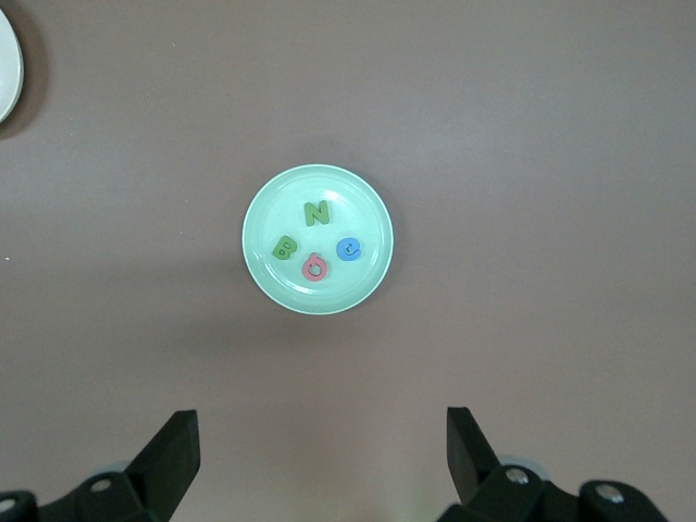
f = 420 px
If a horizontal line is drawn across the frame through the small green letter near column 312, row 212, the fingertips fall below it.
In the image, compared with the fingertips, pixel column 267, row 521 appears lower.
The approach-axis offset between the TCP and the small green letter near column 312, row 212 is 414 millimetres.
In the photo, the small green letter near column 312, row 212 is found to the left of the gripper.
